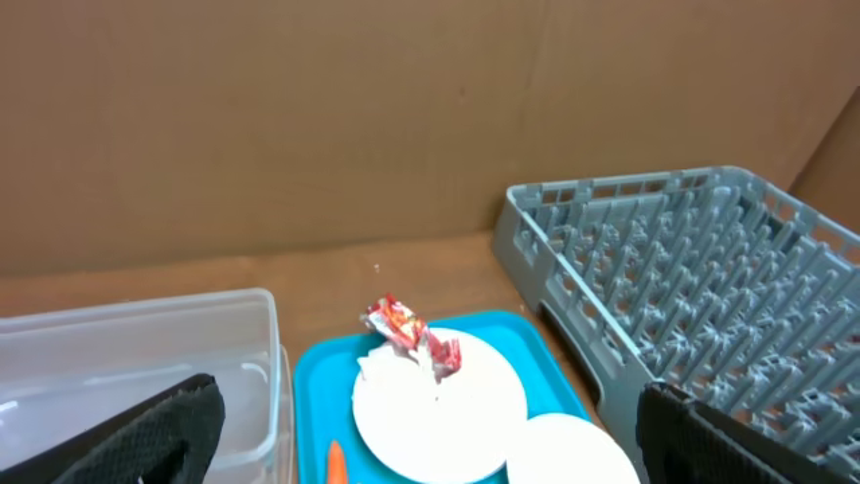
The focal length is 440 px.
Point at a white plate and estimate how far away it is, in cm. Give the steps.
Pixel: (437, 437)
Edges: (354, 405), (526, 405)
Apparent span = 526 − 354 = 172 px
True span ≈ 18.4 cm
Distance = focal length × true span ÷ apparent span = 440 × 18.4 ÷ 172 = 47.1 cm
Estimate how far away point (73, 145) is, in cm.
51.8
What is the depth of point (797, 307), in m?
0.631
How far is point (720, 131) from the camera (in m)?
0.771
